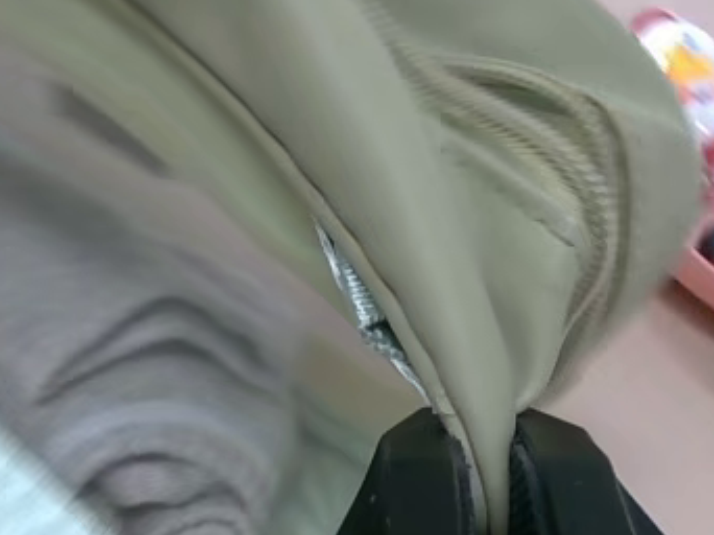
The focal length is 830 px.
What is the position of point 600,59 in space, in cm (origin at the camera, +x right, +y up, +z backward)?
(3.8, 3.2, -13.0)

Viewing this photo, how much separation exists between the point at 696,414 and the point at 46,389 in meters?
0.249

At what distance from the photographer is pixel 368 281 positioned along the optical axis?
10.1 cm

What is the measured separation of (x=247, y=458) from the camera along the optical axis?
0.172 metres

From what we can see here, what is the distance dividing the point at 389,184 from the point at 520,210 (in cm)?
2.1

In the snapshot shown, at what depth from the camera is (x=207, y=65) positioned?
0.117 meters

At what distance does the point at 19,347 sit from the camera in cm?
17.0

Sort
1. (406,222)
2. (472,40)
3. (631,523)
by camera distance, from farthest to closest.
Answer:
(472,40) → (406,222) → (631,523)

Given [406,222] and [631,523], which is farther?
[406,222]

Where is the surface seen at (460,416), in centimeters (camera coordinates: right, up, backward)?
(1.1, -1.6, -8.7)

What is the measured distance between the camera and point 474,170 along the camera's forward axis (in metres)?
0.116

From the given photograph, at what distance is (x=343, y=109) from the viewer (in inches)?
4.31

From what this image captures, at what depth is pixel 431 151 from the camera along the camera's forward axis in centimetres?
11.1

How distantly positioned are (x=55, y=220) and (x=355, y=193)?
0.104m

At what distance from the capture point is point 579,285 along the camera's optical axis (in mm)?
110

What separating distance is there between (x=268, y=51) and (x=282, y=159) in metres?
0.015

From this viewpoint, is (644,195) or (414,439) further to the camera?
(644,195)

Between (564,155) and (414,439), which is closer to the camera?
(414,439)

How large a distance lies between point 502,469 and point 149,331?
111mm

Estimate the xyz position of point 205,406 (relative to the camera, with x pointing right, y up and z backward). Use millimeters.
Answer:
(-32, -30, -175)

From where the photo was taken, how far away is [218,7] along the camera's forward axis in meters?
0.117

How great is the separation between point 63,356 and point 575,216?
0.109m

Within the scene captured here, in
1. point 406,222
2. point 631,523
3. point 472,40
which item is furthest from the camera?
point 472,40
